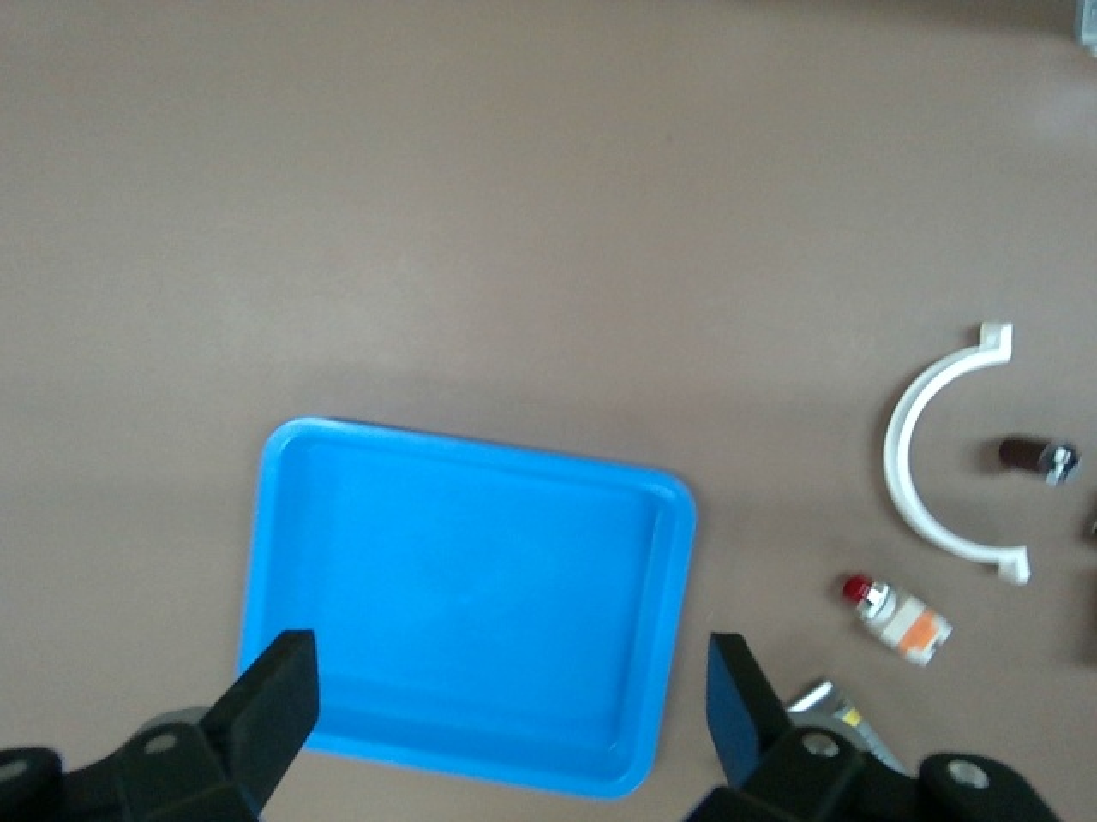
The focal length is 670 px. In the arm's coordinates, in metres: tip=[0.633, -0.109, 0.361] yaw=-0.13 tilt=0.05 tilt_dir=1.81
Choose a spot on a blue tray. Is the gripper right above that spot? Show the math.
Blue tray: pixel (485, 589)
Where the gripper would land: (550, 477)
Gap right in the picture ≈ -0.054 m
Gap up in the picture ≈ -0.091 m
Picture right, in the arm's axes = (cos(yaw), sin(yaw)) = (cos(-0.13), sin(-0.13)) = (0.992, -0.130)
Picture up, in the arm's axes = (-sin(yaw), cos(yaw)) = (0.130, 0.992)
Move = gap right · picture right + gap up · picture up = -0.054 · (0.992, -0.130) + (-0.091) · (0.130, 0.992) = (-0.065, -0.083) m
New position = tip + move = (0.633, -0.109) + (-0.065, -0.083) = (0.568, -0.192) m
Distance to move = √((-0.065)² + (-0.083)²) = 0.105 m
Lined up (within 0.02 m)? 0.105 ≥ 0.02, so no
